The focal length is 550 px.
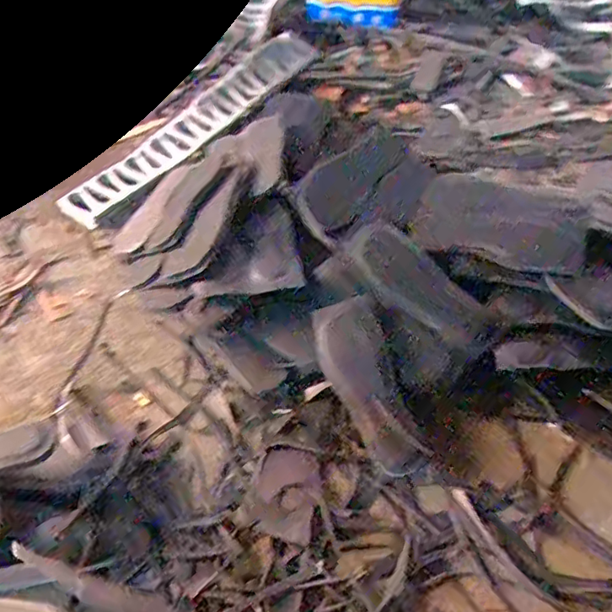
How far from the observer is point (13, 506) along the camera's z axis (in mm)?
605

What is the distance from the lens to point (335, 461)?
0.702 m

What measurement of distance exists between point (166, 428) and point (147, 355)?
12.2 centimetres

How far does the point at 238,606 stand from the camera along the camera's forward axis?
583 mm

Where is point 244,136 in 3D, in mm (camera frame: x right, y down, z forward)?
(-117, -318, 1036)

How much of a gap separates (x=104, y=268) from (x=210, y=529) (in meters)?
0.459

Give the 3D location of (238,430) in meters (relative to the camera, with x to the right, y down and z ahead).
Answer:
(-0.090, 0.165, 0.733)

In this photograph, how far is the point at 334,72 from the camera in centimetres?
113.7

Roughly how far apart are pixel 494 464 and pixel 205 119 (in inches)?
32.48

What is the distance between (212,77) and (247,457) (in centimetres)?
83.8

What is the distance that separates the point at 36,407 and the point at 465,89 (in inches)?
42.40

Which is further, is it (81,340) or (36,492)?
(81,340)

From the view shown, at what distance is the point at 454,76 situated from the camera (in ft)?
4.086

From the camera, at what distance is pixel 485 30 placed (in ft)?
5.268

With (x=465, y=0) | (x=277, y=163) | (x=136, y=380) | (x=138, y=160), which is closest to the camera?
(x=136, y=380)

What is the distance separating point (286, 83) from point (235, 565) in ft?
2.947

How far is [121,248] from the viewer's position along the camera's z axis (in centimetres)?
91.7

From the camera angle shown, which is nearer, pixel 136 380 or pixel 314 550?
pixel 314 550

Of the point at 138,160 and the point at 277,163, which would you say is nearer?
the point at 277,163

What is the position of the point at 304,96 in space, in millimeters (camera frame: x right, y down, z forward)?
(-2, -412, 1083)

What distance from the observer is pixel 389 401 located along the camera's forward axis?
0.729 m

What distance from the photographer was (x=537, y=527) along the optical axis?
654mm

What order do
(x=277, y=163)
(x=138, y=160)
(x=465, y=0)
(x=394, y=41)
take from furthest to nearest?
(x=465, y=0) > (x=394, y=41) > (x=138, y=160) > (x=277, y=163)
